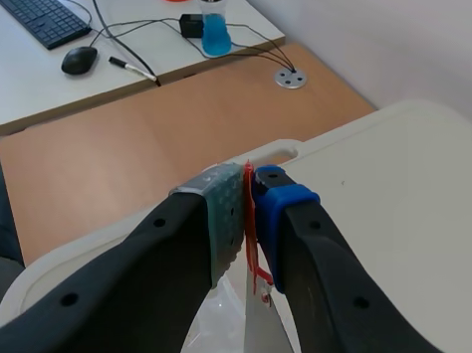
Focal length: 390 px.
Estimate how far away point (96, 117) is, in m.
0.782
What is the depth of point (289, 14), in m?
0.967
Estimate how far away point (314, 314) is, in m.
0.074
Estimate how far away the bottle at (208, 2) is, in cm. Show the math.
Actual span ~ 5.8 cm
Edges: (198, 3), (225, 2)
Span in pixels = sqrt((225 - 198)**2 + (3 - 2)**2) = 27 px
Distance from the camera = focal length * actual span / span in pixels = 390 * 5.8 / 27 = 83.8 cm
